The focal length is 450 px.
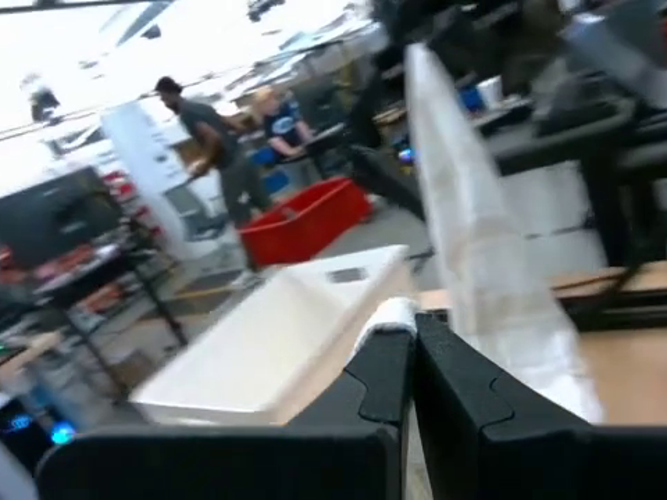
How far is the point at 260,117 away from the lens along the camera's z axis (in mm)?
4455

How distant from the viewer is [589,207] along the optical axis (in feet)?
2.89

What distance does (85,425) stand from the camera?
2.94 meters

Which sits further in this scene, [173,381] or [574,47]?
[574,47]

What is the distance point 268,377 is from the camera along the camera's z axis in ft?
2.61

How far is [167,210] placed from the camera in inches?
218.21

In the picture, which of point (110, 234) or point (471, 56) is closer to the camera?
point (471, 56)

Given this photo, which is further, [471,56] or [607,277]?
[607,277]

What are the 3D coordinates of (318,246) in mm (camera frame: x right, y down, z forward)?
(-60, -15, 2029)

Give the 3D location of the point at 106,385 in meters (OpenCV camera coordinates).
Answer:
(-1.553, 0.932, 3.196)

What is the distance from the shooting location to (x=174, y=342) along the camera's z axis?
3.54 meters

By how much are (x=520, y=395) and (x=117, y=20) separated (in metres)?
6.20

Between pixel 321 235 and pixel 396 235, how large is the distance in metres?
1.91

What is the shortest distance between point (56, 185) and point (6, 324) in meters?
0.83

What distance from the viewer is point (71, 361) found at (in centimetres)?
339.3

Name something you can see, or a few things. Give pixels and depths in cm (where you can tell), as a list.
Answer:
- white towel (478, 250)
- white bin (268, 346): 81.2 cm

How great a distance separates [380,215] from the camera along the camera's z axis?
466.4cm

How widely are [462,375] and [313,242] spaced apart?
1.95 m
